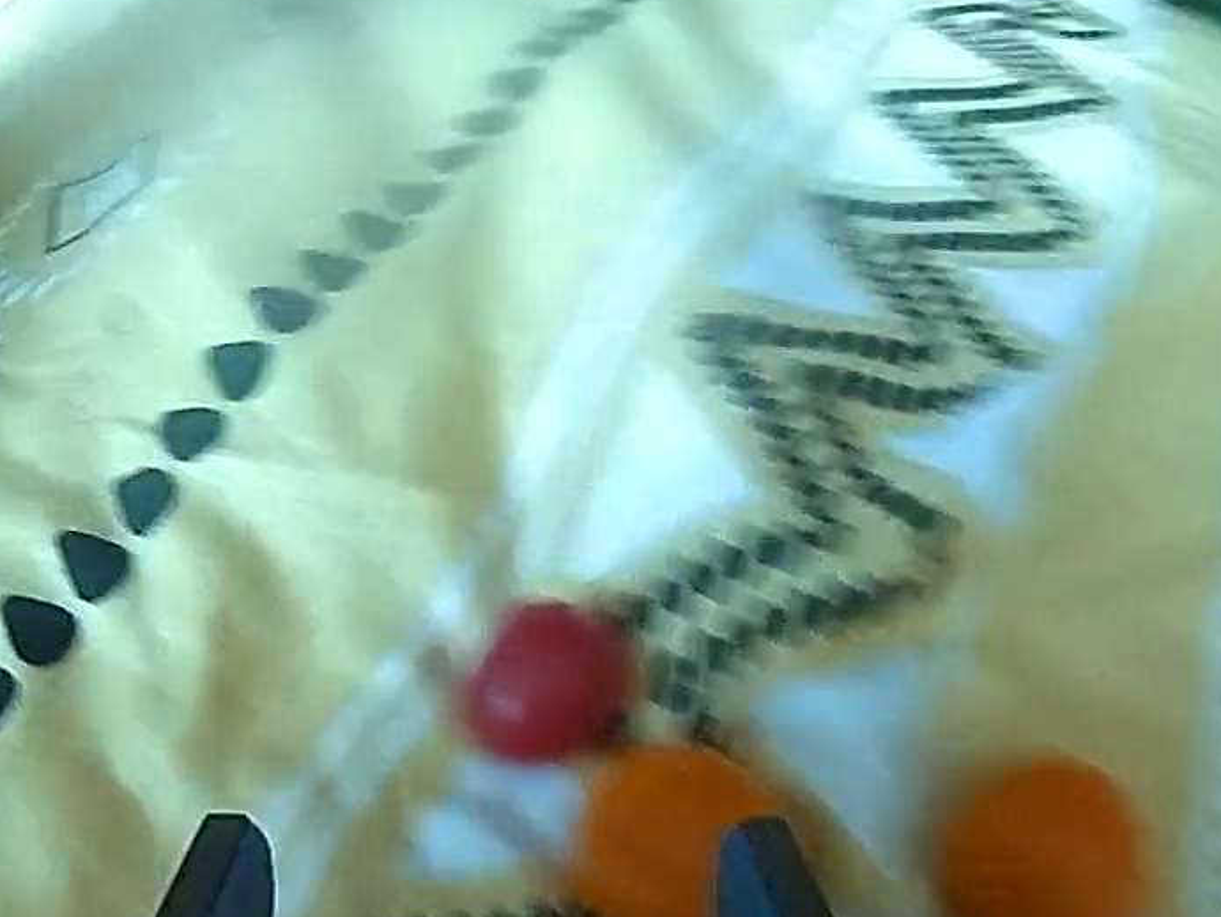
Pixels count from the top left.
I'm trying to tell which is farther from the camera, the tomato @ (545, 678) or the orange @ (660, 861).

The tomato

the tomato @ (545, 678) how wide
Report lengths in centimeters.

2.8 cm

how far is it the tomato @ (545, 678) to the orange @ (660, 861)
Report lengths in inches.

1.5 in

